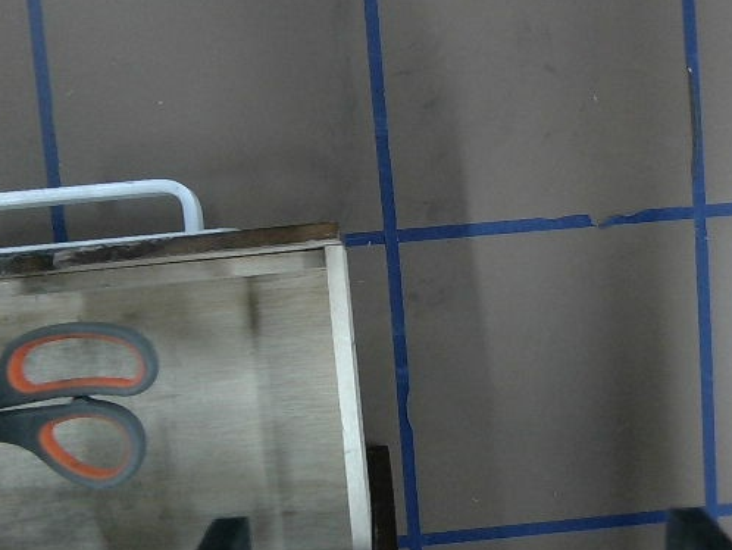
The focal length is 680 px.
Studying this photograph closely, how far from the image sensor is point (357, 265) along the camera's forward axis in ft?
1.692

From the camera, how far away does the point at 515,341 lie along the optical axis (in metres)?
0.518

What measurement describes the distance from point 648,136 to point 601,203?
62mm

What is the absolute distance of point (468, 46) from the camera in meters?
0.502

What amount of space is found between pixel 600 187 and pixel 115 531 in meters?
0.402

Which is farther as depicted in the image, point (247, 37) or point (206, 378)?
point (247, 37)

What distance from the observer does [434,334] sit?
1.701 feet

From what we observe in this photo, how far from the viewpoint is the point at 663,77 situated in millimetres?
502

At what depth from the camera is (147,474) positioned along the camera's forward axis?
0.404 m

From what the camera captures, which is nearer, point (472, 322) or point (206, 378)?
point (206, 378)

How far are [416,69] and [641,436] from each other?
0.330 m

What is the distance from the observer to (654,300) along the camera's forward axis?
51.3 centimetres

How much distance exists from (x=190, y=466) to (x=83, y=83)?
29.2 cm

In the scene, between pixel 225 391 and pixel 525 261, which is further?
pixel 525 261

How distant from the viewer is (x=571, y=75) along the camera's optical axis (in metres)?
0.503

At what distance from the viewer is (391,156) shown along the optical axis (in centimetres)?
50.9

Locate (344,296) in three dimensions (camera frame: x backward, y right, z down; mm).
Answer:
(-364, -11, 11)

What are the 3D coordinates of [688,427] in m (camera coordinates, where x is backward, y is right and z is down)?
(-0.520, 0.252, 0.119)

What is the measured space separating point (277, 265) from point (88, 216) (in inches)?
8.59

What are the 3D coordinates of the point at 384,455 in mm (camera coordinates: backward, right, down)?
(-509, 14, 135)

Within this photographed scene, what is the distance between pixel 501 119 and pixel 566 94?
0.052 meters
